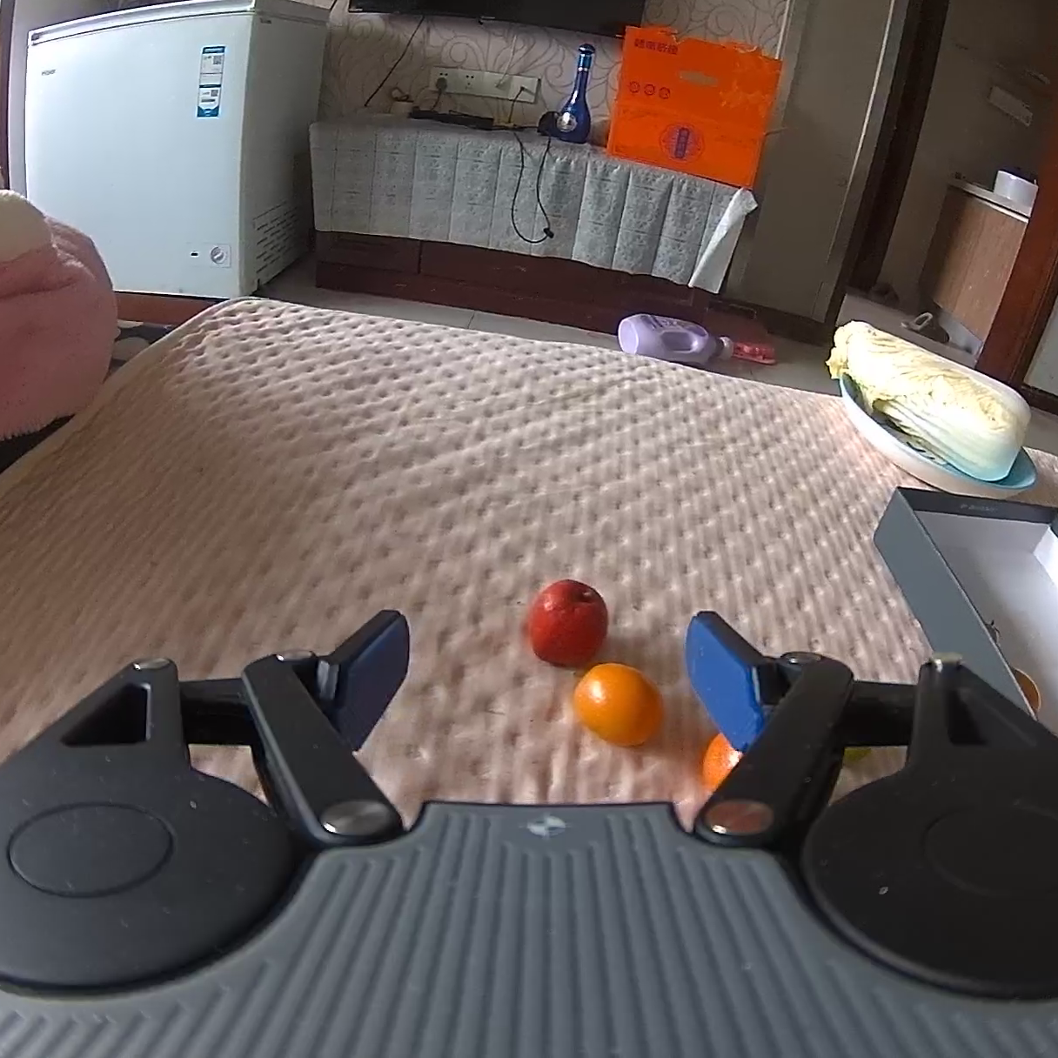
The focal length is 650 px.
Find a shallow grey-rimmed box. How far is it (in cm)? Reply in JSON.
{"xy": [974, 565], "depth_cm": 36.8}
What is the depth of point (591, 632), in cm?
26.0
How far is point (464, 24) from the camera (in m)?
1.709
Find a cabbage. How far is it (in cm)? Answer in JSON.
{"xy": [959, 415], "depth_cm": 45.4}
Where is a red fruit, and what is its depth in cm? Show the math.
Pixel: (567, 619)
Edge pixels: (553, 664), (580, 582)
Span in the image = sqrt((580 - 553)^2 + (664 - 582)^2) = 86 px
Actual span: about 3.6 cm
Distance = focal length * actual span / span in the image = 650 * 3.6 / 86 = 27.2 cm
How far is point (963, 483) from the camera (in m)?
0.415
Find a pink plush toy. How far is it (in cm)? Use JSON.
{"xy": [30, 290], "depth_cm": 27.4}
